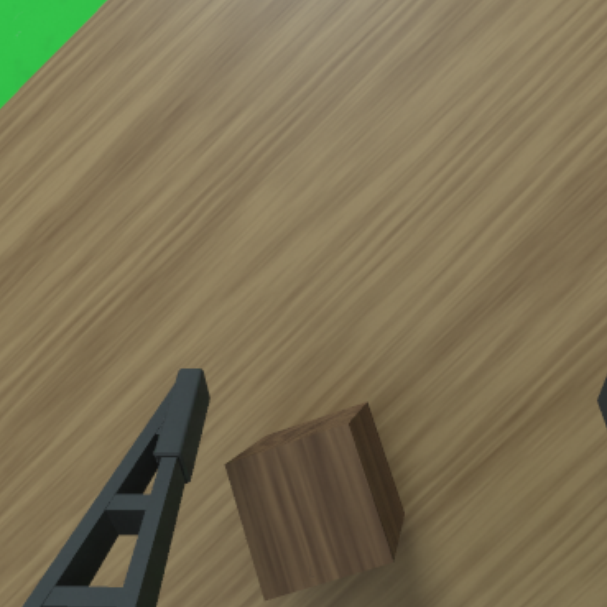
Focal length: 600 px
Q: Forward gap along the gripper's axis between gripper tips and pixel x=459, y=96? In cm, please.
A: It's 7.5 cm.
Q: Would a 3 cm advance of the TCP along its approach vector fall short of pixel x=495, y=157?
A: yes
Q: Give the lateral move that would center the gripper on the block @ x=316, y=502. In cm, please.
A: 2.0 cm left or so.
Q: How far left/right must the TCP travel to sit in line with pixel x=459, y=96? In cm, please.
A: Roughly 1.8 cm right.
Q: So if I just push forward from here, do I pass within 2 cm of pixel x=495, y=157?
A: no
